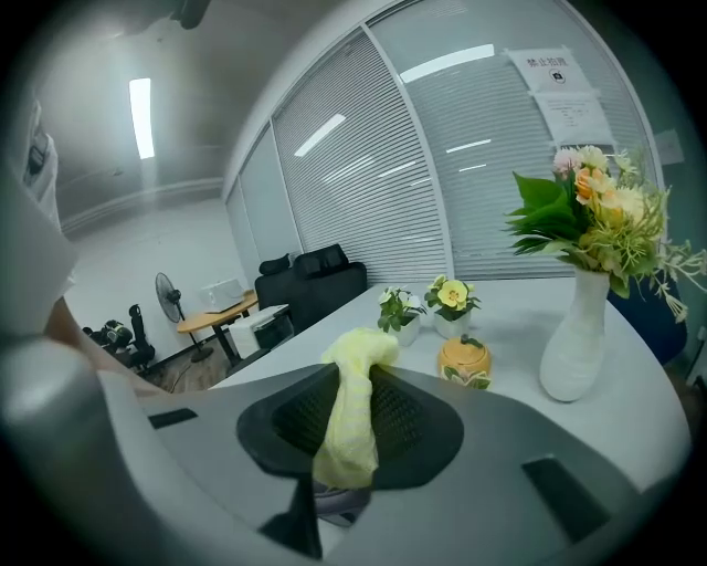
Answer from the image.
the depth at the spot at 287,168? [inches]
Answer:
The camera is 47.1 in from the spot at 287,168.
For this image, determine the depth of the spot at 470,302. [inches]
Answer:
Approximately 12.4 in.
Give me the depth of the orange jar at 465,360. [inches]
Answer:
About 9.0 in.
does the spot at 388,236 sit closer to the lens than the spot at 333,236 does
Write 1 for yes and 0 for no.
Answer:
1
